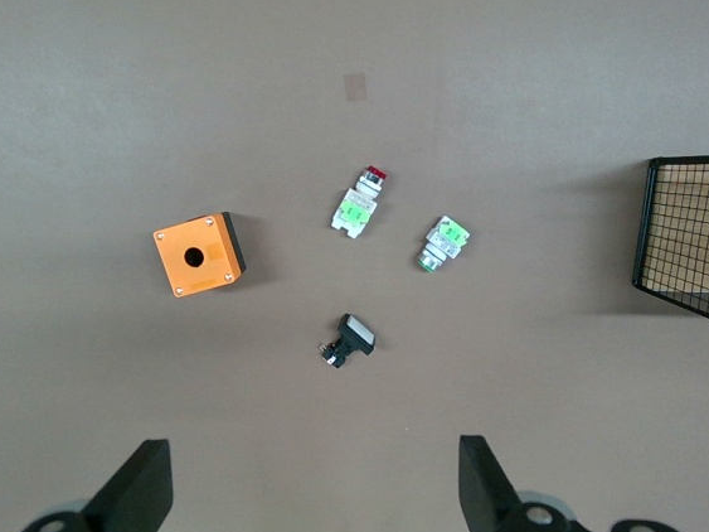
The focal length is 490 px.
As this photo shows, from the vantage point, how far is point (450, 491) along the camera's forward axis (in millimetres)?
661

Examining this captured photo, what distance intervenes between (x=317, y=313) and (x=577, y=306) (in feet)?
1.062

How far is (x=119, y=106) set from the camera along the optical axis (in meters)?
0.559

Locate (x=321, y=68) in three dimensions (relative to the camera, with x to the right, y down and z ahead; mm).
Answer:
(-37, -224, 552)

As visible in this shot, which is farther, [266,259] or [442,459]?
[442,459]

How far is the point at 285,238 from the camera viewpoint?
0.591 meters

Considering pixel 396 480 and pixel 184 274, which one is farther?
pixel 396 480

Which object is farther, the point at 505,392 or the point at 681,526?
the point at 681,526

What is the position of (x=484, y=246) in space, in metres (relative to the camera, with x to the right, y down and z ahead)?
(0.157, -0.024, 0.594)

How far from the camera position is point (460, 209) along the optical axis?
0.585 m

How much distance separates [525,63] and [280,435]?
54.7 cm

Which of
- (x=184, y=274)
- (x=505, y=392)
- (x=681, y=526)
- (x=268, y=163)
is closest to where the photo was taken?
(x=184, y=274)

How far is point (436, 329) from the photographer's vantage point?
615mm

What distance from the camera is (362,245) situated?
23.35 inches

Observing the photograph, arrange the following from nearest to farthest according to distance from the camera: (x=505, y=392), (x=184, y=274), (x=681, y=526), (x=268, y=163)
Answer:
1. (x=184, y=274)
2. (x=268, y=163)
3. (x=505, y=392)
4. (x=681, y=526)

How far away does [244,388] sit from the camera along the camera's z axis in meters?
0.630

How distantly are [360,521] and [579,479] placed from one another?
303 millimetres

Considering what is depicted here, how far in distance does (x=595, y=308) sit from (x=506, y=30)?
1.141ft

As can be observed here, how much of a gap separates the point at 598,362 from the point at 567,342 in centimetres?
5.1

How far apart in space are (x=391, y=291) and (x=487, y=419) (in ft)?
0.707

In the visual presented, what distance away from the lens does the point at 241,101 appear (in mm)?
558

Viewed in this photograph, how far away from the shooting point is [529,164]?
57.4cm

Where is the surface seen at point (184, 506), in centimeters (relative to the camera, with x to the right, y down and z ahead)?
(-23.4, 33.0, 66.5)
